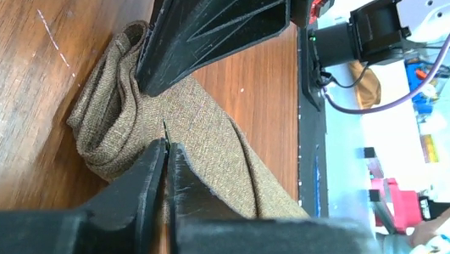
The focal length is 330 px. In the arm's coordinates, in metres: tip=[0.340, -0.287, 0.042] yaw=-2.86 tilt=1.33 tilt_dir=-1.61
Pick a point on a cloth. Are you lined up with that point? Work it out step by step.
Cloth: at (115, 121)
Going straight down, the gripper lands at: (119, 155)
Offset right in the picture ≈ -0.017 m
Offset up in the picture ≈ 0.012 m
Picture right, in the arm's axes = (cos(yaw), sin(yaw)) = (cos(-2.86), sin(-2.86)) = (-0.961, -0.278)
Picture up, in the arm's axes = (-sin(yaw), cos(yaw)) = (0.278, -0.961)
Move = offset right × picture right + offset up × picture up = -0.017 × (-0.961, -0.278) + 0.012 × (0.278, -0.961) = (0.020, -0.007) m
New position = tip + move = (0.340, -0.287) + (0.020, -0.007) = (0.360, -0.294) m
Length of the move = √(0.020² + (-0.007)²) = 0.021 m
Lined up (within 0.02 m)? 0.021 ≥ 0.02, so no
